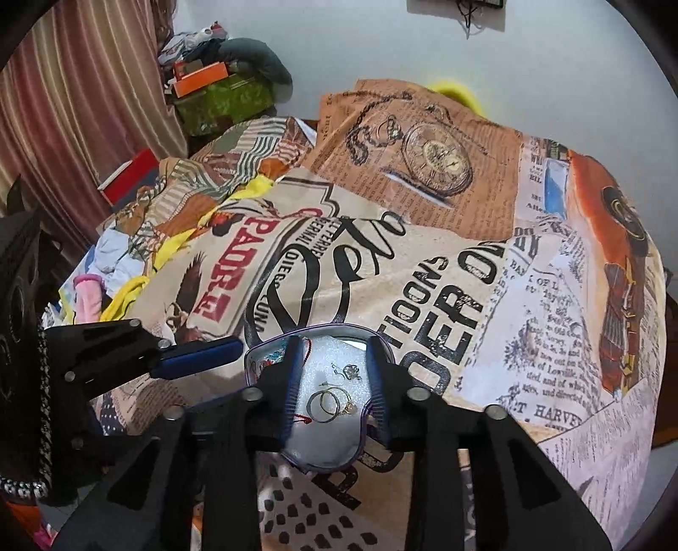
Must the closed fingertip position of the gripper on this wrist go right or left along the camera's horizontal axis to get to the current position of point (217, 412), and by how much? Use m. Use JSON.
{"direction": "left", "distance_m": 0.035}

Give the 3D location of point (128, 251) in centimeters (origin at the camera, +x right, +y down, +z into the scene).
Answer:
(-52.3, -7.6, 53.0)

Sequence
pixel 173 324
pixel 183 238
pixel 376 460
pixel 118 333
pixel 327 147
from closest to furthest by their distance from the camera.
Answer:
pixel 118 333 < pixel 376 460 < pixel 173 324 < pixel 183 238 < pixel 327 147

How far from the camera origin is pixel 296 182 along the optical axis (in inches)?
15.51

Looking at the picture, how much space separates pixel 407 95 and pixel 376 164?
186 mm

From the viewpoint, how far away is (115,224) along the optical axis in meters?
0.594

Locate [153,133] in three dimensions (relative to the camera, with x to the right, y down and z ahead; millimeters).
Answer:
(-1089, -905, 1148)

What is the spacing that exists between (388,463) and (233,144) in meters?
1.009

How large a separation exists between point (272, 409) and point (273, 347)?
0.360 feet

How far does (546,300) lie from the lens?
0.610 feet

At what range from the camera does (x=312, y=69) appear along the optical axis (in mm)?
1082

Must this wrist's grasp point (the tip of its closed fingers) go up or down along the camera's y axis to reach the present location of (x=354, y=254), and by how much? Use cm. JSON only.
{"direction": "up", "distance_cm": 6.2}

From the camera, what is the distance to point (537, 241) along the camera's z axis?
0.223 metres

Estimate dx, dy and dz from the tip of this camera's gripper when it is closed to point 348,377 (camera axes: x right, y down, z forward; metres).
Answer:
(0.011, 0.028, 0.037)

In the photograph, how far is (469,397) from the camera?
0.159 metres

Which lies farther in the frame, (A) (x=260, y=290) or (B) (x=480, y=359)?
(A) (x=260, y=290)

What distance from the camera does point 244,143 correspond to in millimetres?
806

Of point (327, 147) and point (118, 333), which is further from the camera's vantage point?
point (327, 147)

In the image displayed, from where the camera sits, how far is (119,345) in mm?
111

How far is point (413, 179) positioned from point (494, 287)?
22.5cm

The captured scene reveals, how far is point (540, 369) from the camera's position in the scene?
0.150 m

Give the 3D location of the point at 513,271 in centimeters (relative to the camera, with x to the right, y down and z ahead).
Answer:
(17.9, -0.9, 21.0)

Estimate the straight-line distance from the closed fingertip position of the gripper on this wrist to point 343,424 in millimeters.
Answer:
57

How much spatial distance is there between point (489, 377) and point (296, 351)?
0.502 ft

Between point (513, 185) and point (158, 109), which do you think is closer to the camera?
point (513, 185)

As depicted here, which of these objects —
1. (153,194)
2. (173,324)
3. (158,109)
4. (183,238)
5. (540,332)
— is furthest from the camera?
(158,109)

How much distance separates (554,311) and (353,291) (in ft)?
0.642
